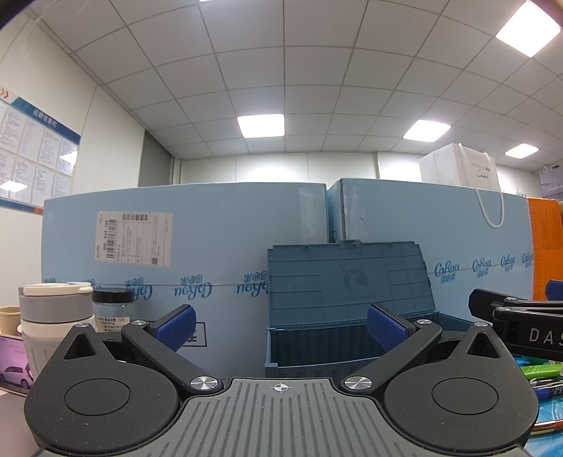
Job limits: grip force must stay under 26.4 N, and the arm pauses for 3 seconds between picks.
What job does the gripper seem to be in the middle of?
The gripper is empty and facing a crate, perhaps about to put things in or take them out, but the exact task isn't clear.
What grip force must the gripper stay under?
26.4 N
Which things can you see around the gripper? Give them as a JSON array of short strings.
["dark blue crate with a lid", "large light blue boxes", "white box with a cord handle", "lidded cup", "jar with a black lid", "notice board", "ceiling lights", "orange object", "black device marked RDNA"]
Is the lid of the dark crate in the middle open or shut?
The crate's lid is open and standing up at the back.
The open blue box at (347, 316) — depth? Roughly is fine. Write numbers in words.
twenty-seven centimetres
